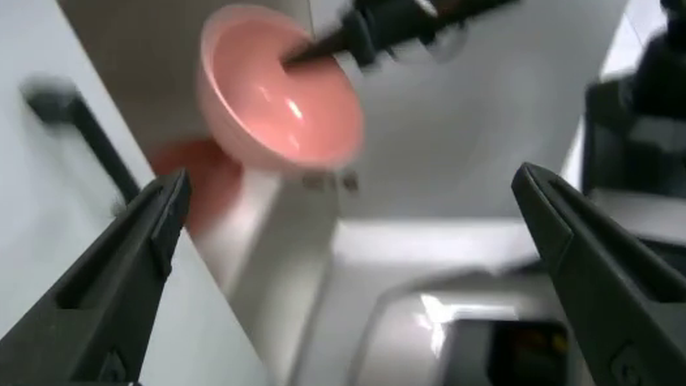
depth gap the surface at (x=467, y=141) vs the bowl at (x=281, y=84)	28.3 cm
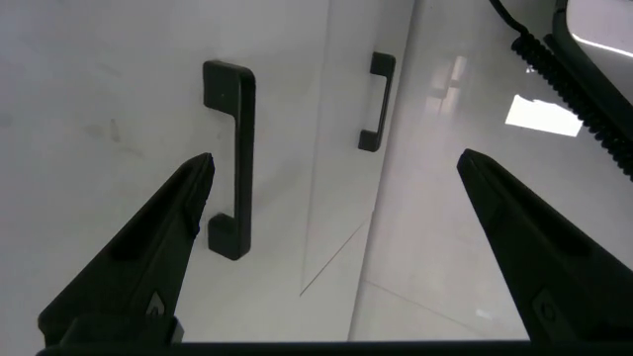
depth gap the surface at (x=460, y=251) vs the black drawer handle at (x=244, y=160)	40.9 cm
